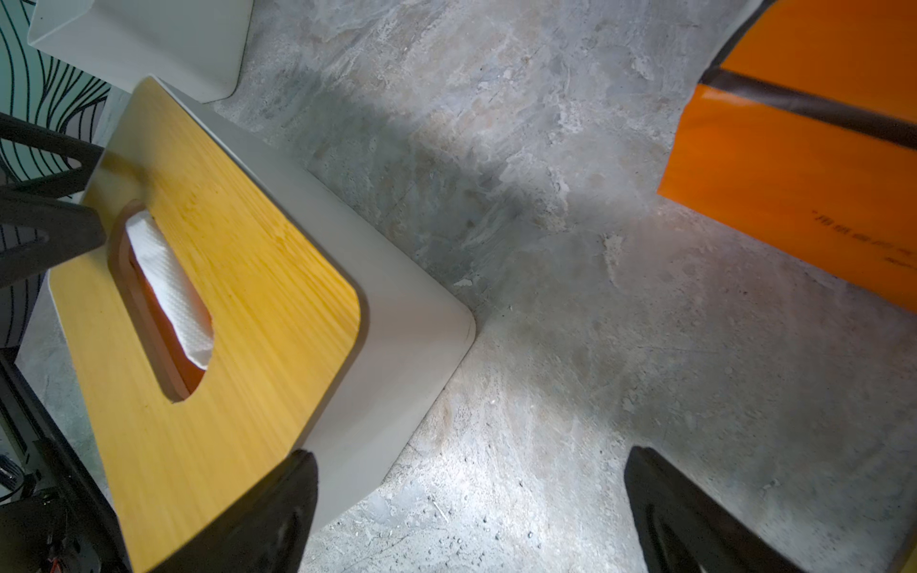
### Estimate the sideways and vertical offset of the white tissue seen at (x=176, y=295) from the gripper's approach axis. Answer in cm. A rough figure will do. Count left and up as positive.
13, 2

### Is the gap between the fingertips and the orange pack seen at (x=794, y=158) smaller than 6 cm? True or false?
false

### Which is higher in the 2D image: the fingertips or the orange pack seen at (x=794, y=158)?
the orange pack seen at (x=794, y=158)

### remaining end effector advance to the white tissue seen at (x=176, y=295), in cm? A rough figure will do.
6

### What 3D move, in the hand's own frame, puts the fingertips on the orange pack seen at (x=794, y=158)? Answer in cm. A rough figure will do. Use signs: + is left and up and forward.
-9, 8, 3

